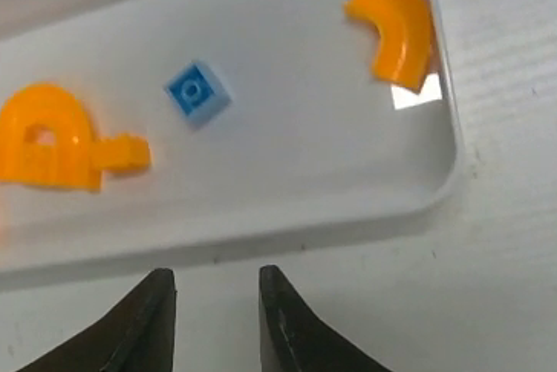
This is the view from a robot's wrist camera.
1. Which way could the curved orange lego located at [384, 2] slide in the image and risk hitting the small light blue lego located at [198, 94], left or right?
Left.
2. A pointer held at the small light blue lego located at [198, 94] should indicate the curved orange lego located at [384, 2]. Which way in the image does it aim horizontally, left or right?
Right.
